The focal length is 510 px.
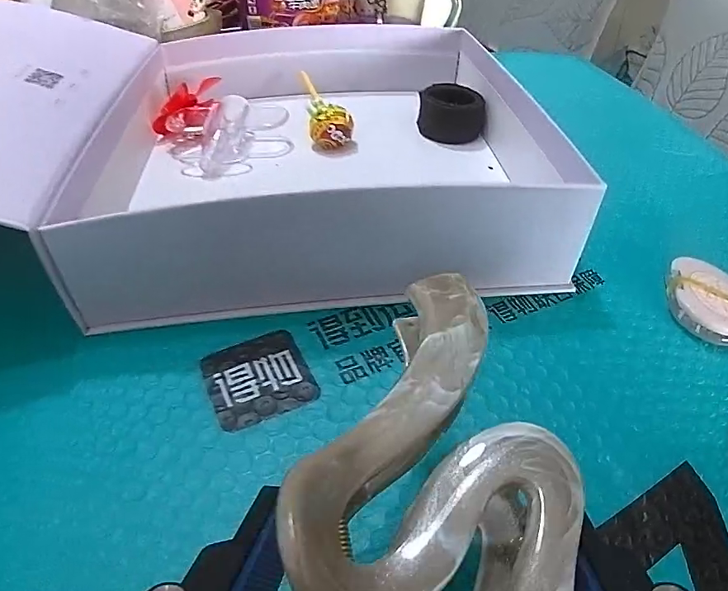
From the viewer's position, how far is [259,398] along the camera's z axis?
7.07 inches

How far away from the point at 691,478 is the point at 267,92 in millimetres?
355

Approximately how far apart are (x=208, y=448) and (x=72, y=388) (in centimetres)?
7.0

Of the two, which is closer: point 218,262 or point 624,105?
point 218,262

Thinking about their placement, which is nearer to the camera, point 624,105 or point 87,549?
point 87,549

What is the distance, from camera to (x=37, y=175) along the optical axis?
176 mm

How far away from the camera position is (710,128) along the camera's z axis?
0.433m

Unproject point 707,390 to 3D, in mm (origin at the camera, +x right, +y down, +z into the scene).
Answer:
(150, 37, 182)

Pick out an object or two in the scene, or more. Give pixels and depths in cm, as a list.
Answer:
- white box (324, 256): 19.2 cm

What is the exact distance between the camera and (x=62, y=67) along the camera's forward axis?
9.11 inches

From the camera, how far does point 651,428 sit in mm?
169

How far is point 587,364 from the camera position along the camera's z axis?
0.628 feet

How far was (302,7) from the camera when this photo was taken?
441 millimetres

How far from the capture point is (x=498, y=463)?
9.0 cm

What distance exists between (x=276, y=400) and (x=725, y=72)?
21.89 inches

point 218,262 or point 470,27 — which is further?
point 470,27

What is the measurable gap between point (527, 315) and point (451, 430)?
0.068 meters

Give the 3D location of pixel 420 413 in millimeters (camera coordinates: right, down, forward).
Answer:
(11, 24, 100)
